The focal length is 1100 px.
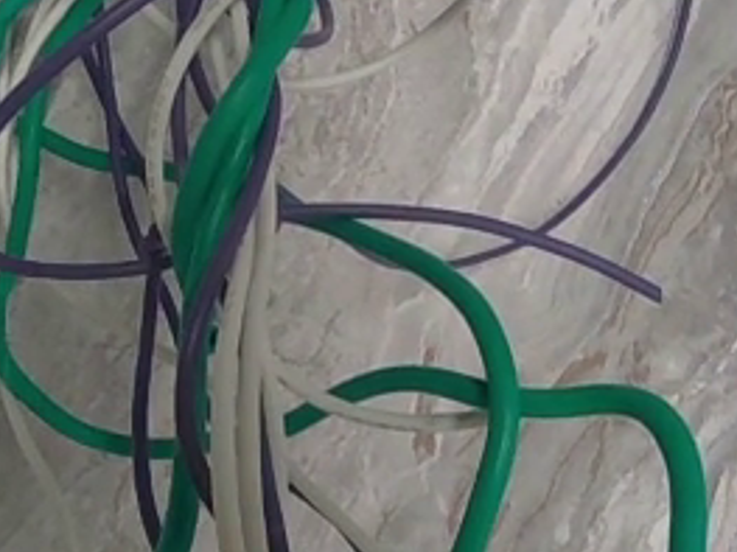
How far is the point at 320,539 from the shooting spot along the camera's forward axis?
0.215 meters

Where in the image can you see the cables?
[205, 121]

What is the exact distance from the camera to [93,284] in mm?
176

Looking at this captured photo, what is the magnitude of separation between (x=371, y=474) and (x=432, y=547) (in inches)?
1.02

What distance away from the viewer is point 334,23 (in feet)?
0.627

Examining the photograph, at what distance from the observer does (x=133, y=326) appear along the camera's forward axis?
0.596 ft

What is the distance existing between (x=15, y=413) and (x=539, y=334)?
0.372 feet

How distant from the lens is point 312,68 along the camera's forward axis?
0.627 ft

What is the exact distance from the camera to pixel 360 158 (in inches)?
7.92

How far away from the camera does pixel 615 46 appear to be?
232mm

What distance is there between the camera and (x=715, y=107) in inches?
10.02

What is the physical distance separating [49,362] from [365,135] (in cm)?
7.0

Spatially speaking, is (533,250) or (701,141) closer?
(533,250)

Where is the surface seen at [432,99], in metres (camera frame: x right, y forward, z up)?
(0.012, 0.208, 0.033)

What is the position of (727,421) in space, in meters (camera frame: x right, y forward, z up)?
(0.089, 0.283, -0.036)

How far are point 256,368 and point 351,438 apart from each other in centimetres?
13.2
